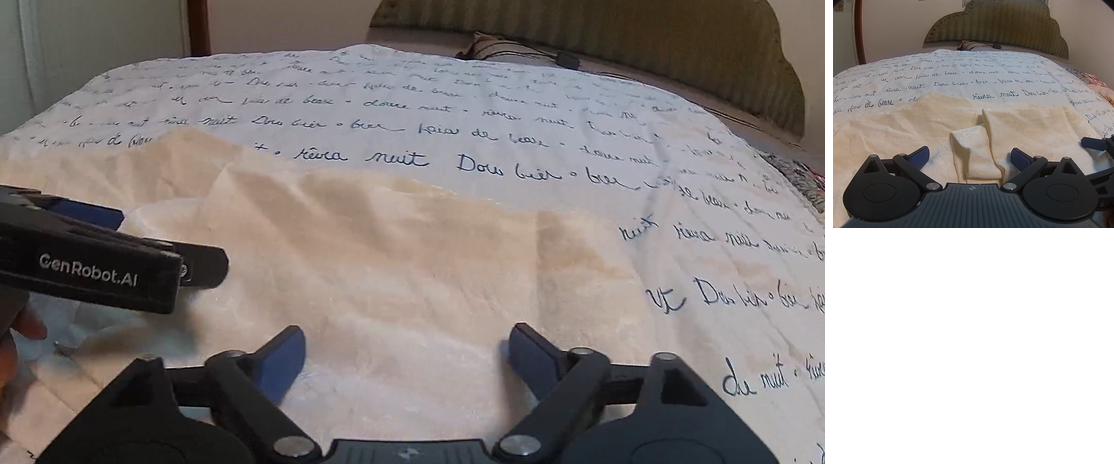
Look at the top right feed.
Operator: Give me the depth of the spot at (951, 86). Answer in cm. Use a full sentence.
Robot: The spot at (951, 86) appears at a camera distance of 28.3 cm.
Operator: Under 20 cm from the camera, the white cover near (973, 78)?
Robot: no
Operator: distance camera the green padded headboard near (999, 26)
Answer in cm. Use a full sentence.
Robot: Seen from the camera, the green padded headboard near (999, 26) lies at a depth of 115.8 cm.
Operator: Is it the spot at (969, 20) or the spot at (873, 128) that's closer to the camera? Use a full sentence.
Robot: Of the spot at (969, 20) and the spot at (873, 128), the shallower in depth is the spot at (873, 128).
